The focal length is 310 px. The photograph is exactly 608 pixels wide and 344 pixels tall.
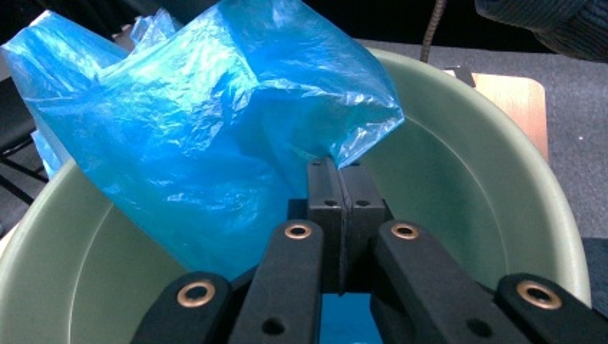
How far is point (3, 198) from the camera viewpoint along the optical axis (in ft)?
4.479

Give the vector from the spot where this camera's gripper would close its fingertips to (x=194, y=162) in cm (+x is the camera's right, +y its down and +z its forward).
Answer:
(-5.0, -1.1, 0.2)

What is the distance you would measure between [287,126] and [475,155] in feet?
0.291

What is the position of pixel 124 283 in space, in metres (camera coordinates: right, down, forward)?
(-0.099, 0.061, 0.169)

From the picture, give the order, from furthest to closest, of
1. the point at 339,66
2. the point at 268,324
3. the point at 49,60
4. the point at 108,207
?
1. the point at 108,207
2. the point at 49,60
3. the point at 339,66
4. the point at 268,324

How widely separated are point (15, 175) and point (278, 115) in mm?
1874

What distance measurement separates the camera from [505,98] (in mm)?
400

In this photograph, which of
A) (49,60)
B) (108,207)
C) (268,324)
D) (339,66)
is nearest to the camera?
(268,324)

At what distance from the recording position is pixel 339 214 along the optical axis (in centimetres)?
8.0

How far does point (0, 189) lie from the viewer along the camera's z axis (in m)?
1.402

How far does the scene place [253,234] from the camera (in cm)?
12.9

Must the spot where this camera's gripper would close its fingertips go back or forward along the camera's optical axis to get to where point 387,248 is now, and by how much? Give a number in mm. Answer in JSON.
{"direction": "back", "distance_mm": 46}

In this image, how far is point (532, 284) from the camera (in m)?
0.060

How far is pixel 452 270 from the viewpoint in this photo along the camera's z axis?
0.060 m

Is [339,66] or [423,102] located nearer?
[339,66]

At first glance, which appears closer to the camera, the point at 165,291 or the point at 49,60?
the point at 165,291

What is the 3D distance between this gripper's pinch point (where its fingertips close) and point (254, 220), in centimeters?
3.5

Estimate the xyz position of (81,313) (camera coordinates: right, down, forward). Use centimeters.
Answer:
(-10.3, 6.5, 14.2)

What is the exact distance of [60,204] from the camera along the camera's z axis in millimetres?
147

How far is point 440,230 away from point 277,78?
12.3 cm

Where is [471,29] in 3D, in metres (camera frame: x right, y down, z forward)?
(0.615, -0.528, 1.139)

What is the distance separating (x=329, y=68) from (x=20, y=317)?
0.150 metres

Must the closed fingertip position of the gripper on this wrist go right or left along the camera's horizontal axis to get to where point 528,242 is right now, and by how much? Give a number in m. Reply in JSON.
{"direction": "right", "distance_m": 0.069}

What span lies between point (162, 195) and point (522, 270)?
0.135 metres

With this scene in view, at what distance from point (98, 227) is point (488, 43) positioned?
138.0 cm

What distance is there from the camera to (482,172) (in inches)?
5.47

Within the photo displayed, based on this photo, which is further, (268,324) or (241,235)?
(241,235)
